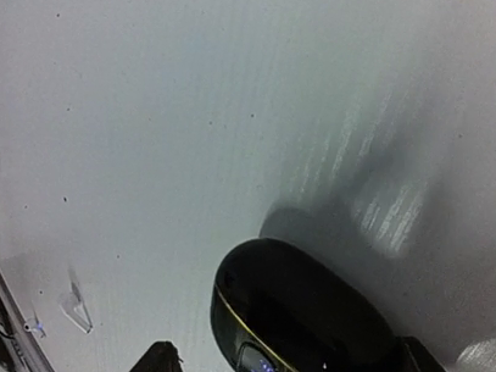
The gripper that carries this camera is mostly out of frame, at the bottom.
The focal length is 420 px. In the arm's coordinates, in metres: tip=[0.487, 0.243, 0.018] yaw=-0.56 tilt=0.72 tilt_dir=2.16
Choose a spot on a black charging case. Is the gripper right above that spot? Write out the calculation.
Black charging case: pixel (305, 333)
Where the gripper would land: (287, 364)
Error right in the image ≈ 0.007 m
Error up in the image ≈ 0.014 m
Image right, in the arm's axes = (cos(yaw), sin(yaw)) = (cos(-0.56), sin(-0.56)) = (0.847, -0.531)
Image up, in the arm's axes = (-sin(yaw), cos(yaw)) = (0.531, 0.847)
Move = error right × image right + error up × image up = 0.007 × (0.847, -0.531) + 0.014 × (0.531, 0.847) = (0.013, 0.008) m
Target = tip + move = (0.487, 0.243) + (0.013, 0.008) = (0.500, 0.251) m
Distance to move = √(0.013² + 0.008²) = 0.015 m
Lined up (within 0.02 m)? 0.015 < 0.02, so yes
